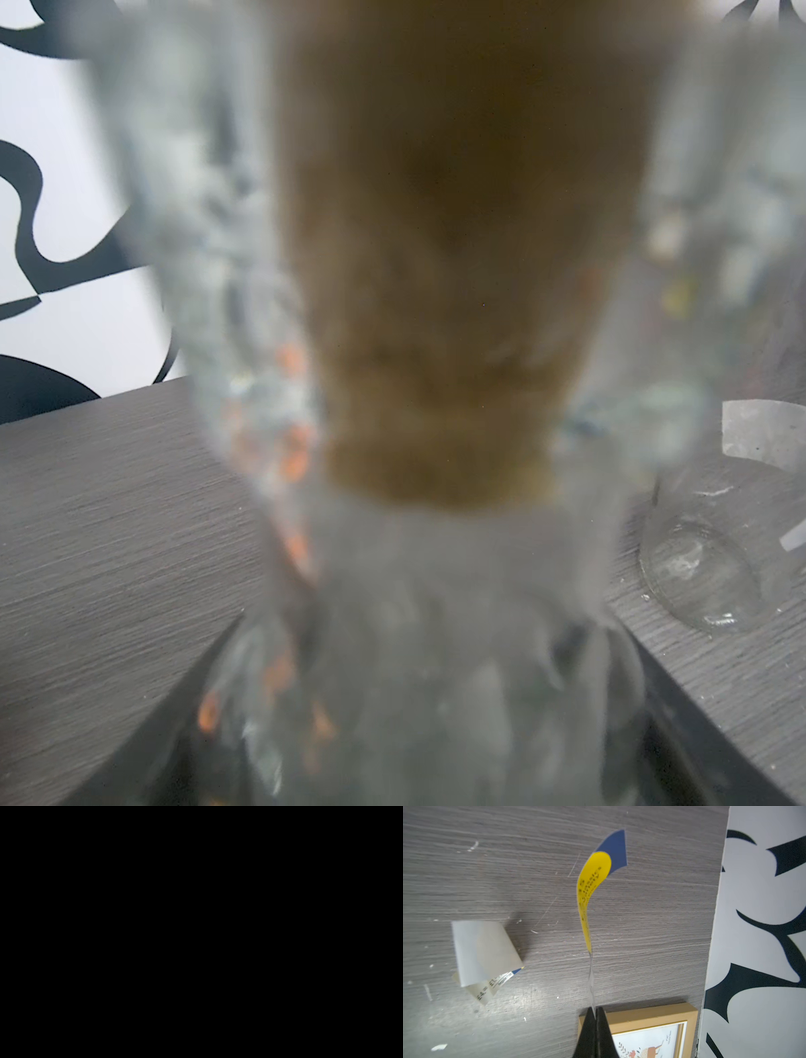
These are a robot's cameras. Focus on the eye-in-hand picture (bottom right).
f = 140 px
The camera is separated from the loose label near (483,954) by 0.105 m.
Between the spot at pixel (630,1017) and the spot at pixel (537,922), the one that comes first in depth is the spot at pixel (537,922).
The depth of the spot at pixel (511,1014) is 0.159 m.
Between the spot at pixel (652,976) and the spot at pixel (533,920), the one that lies farther from the camera is the spot at pixel (652,976).
The camera sees the spot at pixel (532,886) at a depth of 0.146 m.
The range from the camera to the spot at pixel (526,875) is 0.143 m.
